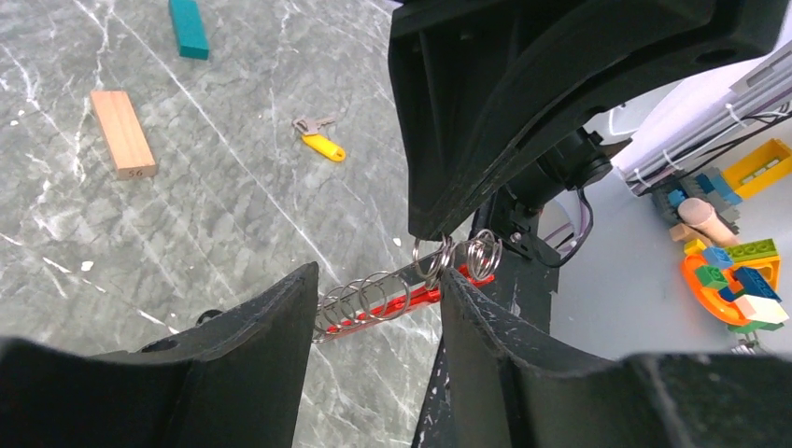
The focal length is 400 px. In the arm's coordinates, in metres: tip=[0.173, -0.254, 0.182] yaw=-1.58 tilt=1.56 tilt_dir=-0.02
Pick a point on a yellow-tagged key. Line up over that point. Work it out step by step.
Yellow-tagged key: pixel (315, 140)
Going straight down, the gripper lands at: (378, 273)
Offset right in the picture ≈ -0.004 m
Offset up in the picture ≈ 0.243 m
Picture right, in the arm's axes = (cos(yaw), sin(yaw)) = (cos(-1.58), sin(-1.58)) = (-0.009, -1.000)
Picture up, in the arm's axes = (-sin(yaw), cos(yaw)) = (1.000, -0.009)
Move = offset right × picture right + offset up × picture up = -0.004 × (-0.009, -1.000) + 0.243 × (1.000, -0.009) = (0.243, 0.002) m
Target = tip + move = (0.173, -0.254) + (0.243, 0.002) = (0.416, -0.252) m
Distance to move = √(0.243² + 0.002²) = 0.243 m
Lined up before moving (within 0.02 m)? 0.243 ≥ 0.02, so no
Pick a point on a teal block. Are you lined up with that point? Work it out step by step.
Teal block: pixel (196, 35)
Going straight down, the gripper lands at: (378, 273)
Offset right in the picture ≈ -0.142 m
Offset up in the picture ≈ 0.311 m
Picture right, in the arm's axes = (cos(yaw), sin(yaw)) = (cos(-1.58), sin(-1.58)) = (-0.009, -1.000)
Picture up, in the arm's axes = (-sin(yaw), cos(yaw)) = (1.000, -0.009)
Move = offset right × picture right + offset up × picture up = -0.142 × (-0.009, -1.000) + 0.311 × (1.000, -0.009) = (0.312, 0.139) m
Target = tip + move = (0.173, -0.254) + (0.312, 0.139) = (0.485, -0.115) m
Distance to move = √(0.312² + 0.139²) = 0.342 m
Lined up (within 0.02 m)? 0.342 ≥ 0.02, so no
